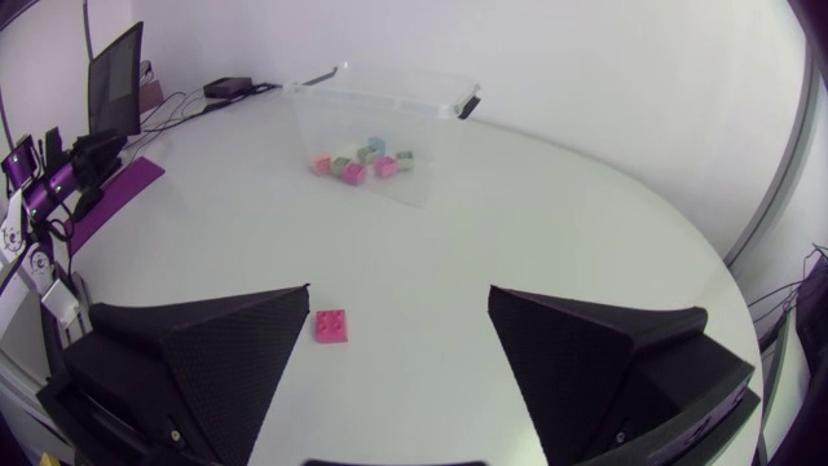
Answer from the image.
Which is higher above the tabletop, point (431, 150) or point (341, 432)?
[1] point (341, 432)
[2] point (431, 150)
[2]

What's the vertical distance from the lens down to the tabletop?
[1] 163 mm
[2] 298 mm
[2]

